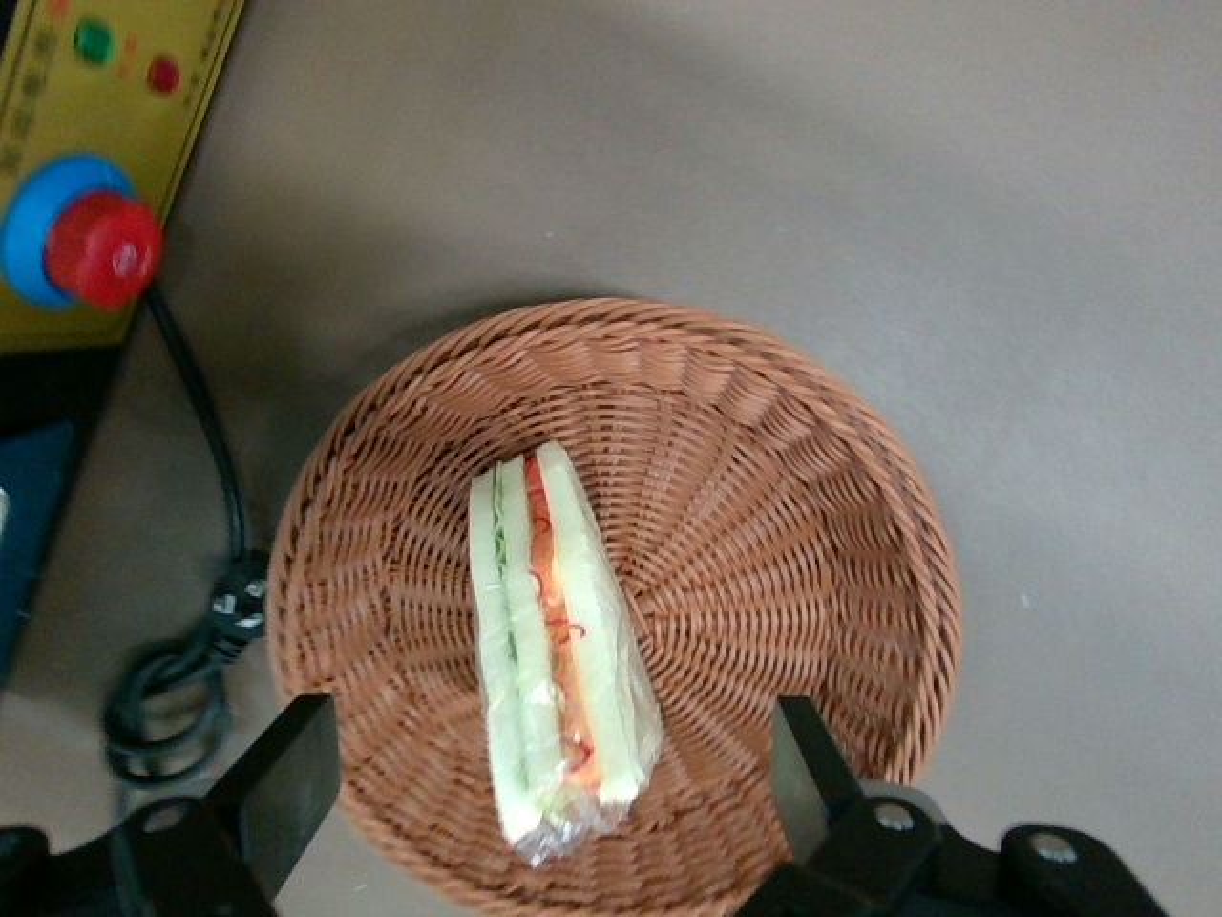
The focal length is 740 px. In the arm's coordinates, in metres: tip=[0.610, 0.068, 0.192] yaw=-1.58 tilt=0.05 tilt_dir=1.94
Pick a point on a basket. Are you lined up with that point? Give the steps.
Basket: pixel (764, 518)
Spot straight below the gripper: (599, 533)
Error right in the picture ~ 0.073 m
Error up in the picture ~ -0.004 m
Picture right, in the arm's axes = (cos(yaw), sin(yaw)) = (cos(-1.58), sin(-1.58)) = (-0.009, -1.000)
Picture up, in the arm's axes = (-sin(yaw), cos(yaw)) = (1.000, -0.009)
Move = error right * picture right + error up * picture up = 0.073 * (-0.009, -1.000) + (-0.004) * (1.000, -0.009) = (-0.005, -0.073) m
Goal = tip + move = (0.610, 0.068) + (-0.005, -0.073) = (0.605, -0.005) m
Length of the move = sqrt((-0.005)**2 + (-0.073)**2) = 0.073 m
Lined up (within 0.02 m)? 0.073 >= 0.02, so no
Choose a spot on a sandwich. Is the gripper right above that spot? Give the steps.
Sandwich: pixel (554, 642)
Spot straight below the gripper: (599, 533)
Error right in the picture ~ -0.016 m
Error up in the picture ~ -0.033 m
Picture right, in the arm's axes = (cos(yaw), sin(yaw)) = (cos(-1.58), sin(-1.58)) = (-0.009, -1.000)
Picture up, in the arm's axes = (-sin(yaw), cos(yaw)) = (1.000, -0.009)
Move = error right * picture right + error up * picture up = -0.016 * (-0.009, -1.000) + (-0.033) * (1.000, -0.009) = (-0.033, 0.016) m
Goal = tip + move = (0.610, 0.068) + (-0.033, 0.016) = (0.577, 0.084) m
Length of the move = sqrt((-0.033)**2 + 0.016**2) = 0.037 m
Lined up (within 0.02 m)? 0.037 >= 0.02, so no
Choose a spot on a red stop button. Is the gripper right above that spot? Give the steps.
Red stop button: pixel (77, 230)
Spot straight below the gripper: (599, 533)
Error right in the picture ~ -0.178 m
Error up in the picture ~ 0.117 m
Picture right, in the arm's axes = (cos(yaw), sin(yaw)) = (cos(-1.58), sin(-1.58)) = (-0.009, -1.000)
Picture up, in the arm's axes = (-sin(yaw), cos(yaw)) = (1.000, -0.009)
Move = error right * picture right + error up * picture up = -0.178 * (-0.009, -1.000) + 0.117 * (1.000, -0.009) = (0.119, 0.177) m
Goal = tip + move = (0.610, 0.068) + (0.119, 0.177) = (0.729, 0.245) m
Length of the move = sqrt(0.119**2 + 0.177**2) = 0.213 m
Lined up (within 0.02 m)? 0.213 >= 0.02, so no
